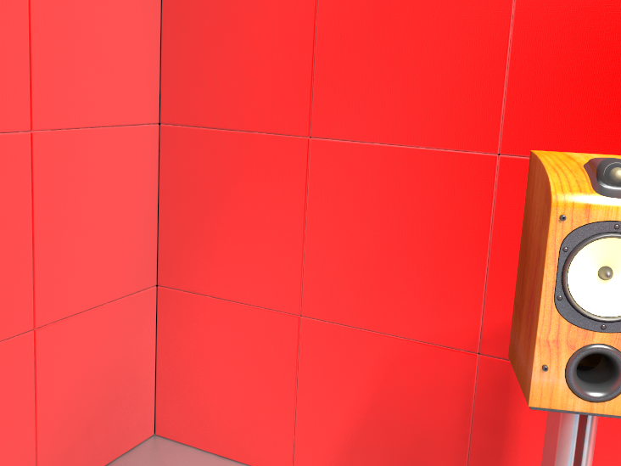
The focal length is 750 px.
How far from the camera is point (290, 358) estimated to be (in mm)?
2150

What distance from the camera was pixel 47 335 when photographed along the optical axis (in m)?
1.93

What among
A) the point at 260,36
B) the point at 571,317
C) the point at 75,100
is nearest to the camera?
the point at 571,317

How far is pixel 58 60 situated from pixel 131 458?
1.20 meters

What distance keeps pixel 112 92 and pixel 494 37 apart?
3.28 feet

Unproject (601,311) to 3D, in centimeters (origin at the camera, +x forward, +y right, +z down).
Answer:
(122, 46, 13)

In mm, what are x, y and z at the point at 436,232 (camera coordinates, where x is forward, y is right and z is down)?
(1896, 315, -2)

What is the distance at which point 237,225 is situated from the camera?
215 cm

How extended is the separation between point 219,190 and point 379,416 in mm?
772

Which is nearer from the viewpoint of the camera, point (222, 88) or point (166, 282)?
point (222, 88)

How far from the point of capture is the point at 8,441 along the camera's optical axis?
1.86 m

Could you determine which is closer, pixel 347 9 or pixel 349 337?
pixel 347 9

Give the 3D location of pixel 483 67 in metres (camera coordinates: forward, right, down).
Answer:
(1.78, 0.41, -0.39)

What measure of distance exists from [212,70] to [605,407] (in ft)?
4.48

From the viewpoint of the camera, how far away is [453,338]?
6.31 ft

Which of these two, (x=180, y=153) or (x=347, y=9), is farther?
(x=180, y=153)

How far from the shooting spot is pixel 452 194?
186 centimetres

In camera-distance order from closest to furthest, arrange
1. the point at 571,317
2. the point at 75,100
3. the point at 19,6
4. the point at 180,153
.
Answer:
the point at 571,317 < the point at 19,6 < the point at 75,100 < the point at 180,153

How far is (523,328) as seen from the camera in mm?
1348

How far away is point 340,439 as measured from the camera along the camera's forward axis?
6.95 feet

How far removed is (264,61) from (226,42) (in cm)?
13

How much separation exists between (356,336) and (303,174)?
0.46m

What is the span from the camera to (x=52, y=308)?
76.0 inches
